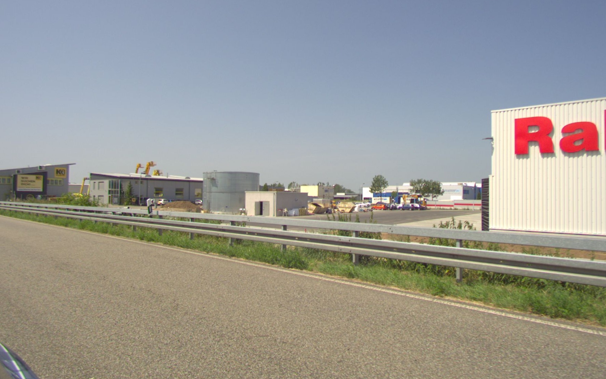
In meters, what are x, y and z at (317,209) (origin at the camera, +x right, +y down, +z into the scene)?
(2.73, 3.71, 68.02)

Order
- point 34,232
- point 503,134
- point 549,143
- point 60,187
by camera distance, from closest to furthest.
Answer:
1. point 34,232
2. point 549,143
3. point 503,134
4. point 60,187

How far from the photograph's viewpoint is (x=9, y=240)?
38.9 ft

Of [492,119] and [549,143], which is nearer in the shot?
[549,143]

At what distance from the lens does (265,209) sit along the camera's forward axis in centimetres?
5851

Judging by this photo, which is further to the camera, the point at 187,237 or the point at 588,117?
the point at 588,117

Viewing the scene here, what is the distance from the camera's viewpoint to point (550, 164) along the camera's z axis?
2129cm

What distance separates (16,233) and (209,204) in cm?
5157

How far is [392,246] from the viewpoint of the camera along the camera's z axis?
43.5ft

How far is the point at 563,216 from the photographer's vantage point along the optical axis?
822 inches

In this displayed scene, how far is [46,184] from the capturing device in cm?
7131

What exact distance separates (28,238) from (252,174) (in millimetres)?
54888

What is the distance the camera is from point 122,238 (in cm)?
1236

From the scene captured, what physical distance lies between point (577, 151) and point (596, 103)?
106 inches

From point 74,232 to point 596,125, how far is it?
86.3 ft

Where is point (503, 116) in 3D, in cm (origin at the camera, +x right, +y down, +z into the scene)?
(1265, -447, 2283)

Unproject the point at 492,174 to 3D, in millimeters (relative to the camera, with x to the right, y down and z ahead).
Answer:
(12059, -906, 23116)

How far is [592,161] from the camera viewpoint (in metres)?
20.1

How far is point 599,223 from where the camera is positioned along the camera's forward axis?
19.9 m

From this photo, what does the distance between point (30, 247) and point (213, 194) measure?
180 ft

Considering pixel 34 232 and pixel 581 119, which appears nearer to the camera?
pixel 34 232

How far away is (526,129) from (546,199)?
4.26 m

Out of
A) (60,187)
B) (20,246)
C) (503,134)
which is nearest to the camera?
(20,246)
